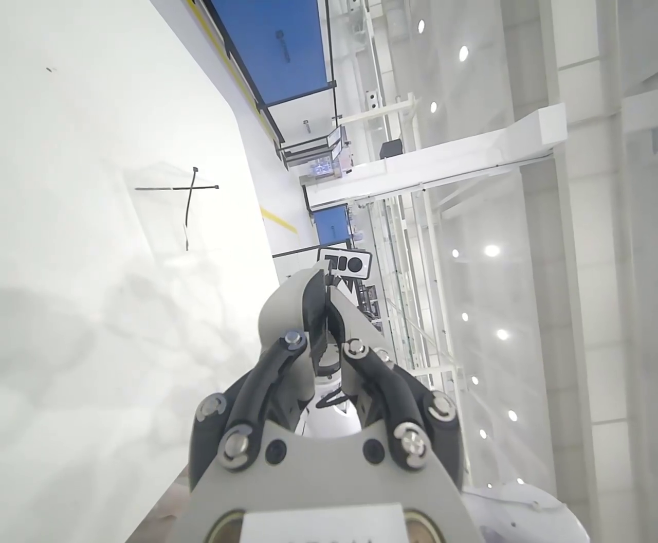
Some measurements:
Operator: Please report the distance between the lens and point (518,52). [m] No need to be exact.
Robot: 2.64 metres
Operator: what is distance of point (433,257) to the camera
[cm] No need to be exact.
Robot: 482 centimetres
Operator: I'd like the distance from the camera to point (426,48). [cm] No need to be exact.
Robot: 391 centimetres
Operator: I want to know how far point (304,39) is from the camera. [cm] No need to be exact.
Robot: 192 centimetres
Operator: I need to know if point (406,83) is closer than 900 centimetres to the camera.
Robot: yes
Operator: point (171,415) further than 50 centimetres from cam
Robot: no
